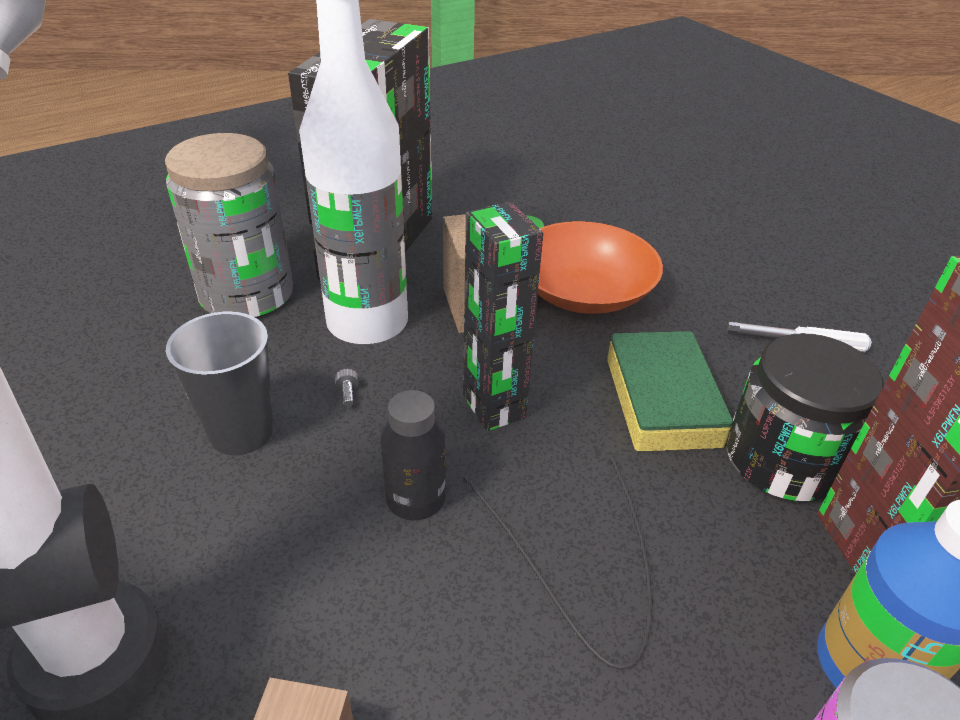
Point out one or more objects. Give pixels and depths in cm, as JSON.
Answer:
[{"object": "sponge", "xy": [667, 392], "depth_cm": 59.2}, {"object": "jar", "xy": [801, 414], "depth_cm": 50.0}]

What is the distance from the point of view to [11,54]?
3.273m

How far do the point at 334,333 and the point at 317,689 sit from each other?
35.0cm

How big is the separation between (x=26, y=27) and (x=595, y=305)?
0.512m

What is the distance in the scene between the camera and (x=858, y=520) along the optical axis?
19.53 inches

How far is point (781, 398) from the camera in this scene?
0.506 meters

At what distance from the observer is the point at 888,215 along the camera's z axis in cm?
87.2

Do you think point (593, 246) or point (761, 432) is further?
point (593, 246)

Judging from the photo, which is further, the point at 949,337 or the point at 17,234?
the point at 17,234

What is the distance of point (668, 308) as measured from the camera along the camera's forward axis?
725 millimetres

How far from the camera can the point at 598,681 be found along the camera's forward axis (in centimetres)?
44.6

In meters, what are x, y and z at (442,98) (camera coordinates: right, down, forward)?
(-0.055, -0.382, 1.096)

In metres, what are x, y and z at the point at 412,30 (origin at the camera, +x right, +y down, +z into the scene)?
(-0.063, -0.306, 0.695)

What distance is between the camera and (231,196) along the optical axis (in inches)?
24.04

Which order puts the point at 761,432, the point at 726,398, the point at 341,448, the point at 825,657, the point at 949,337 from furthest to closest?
the point at 726,398 > the point at 341,448 > the point at 761,432 > the point at 825,657 > the point at 949,337

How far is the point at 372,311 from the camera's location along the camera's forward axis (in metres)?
0.652

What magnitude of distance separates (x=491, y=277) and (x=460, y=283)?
0.152m

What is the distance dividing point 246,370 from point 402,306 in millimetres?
192
